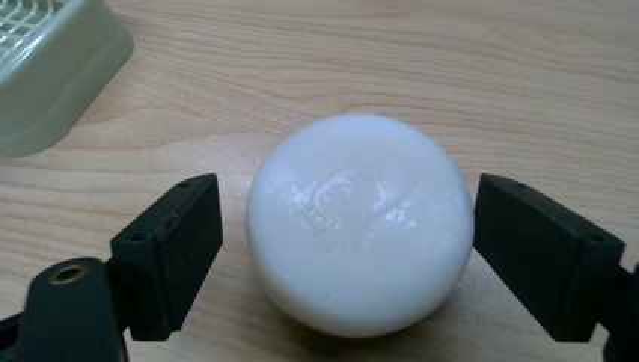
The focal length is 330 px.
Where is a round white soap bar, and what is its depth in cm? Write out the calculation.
Position in the image: (360, 207)
Endpoints: (255, 259), (466, 189)
Size in the image = sqrt((466 - 255)**2 + (259 - 189)**2) = 222 px
Real size ~ 6.1 cm
Depth = focal length * real size / size in the image = 330 * 6.1 / 222 = 9.1 cm
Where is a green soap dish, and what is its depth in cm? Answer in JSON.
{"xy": [65, 39], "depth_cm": 13.8}
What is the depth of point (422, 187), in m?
0.090
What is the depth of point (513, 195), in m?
0.078
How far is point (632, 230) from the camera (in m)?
0.120
